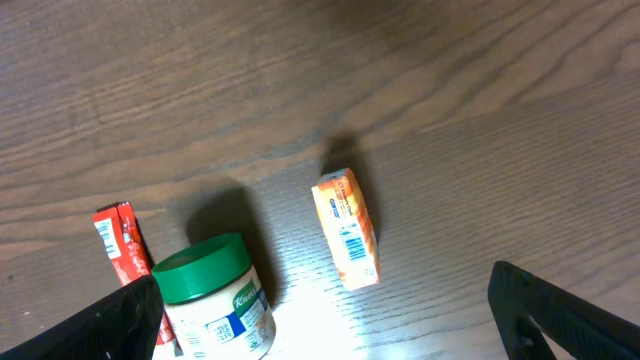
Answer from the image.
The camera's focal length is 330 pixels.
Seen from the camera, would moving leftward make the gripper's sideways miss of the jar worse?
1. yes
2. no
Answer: 2. no
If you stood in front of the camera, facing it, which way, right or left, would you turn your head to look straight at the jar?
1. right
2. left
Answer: 1. right
